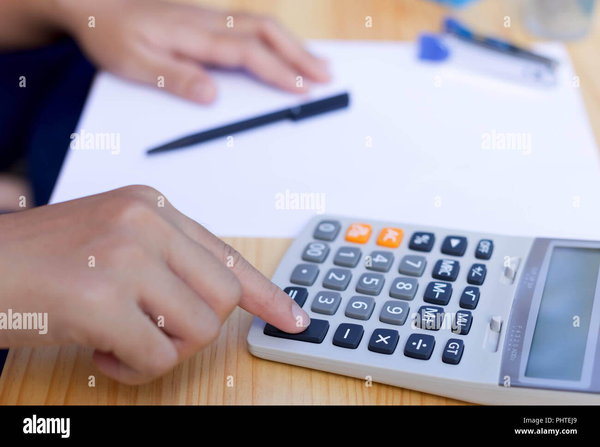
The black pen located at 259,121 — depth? roughly 58.8 cm
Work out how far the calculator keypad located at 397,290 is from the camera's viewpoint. roughly 44.2 cm
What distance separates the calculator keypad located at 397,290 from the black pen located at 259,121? roughly 19.1 cm
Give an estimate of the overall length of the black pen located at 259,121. roughly 13.4 cm
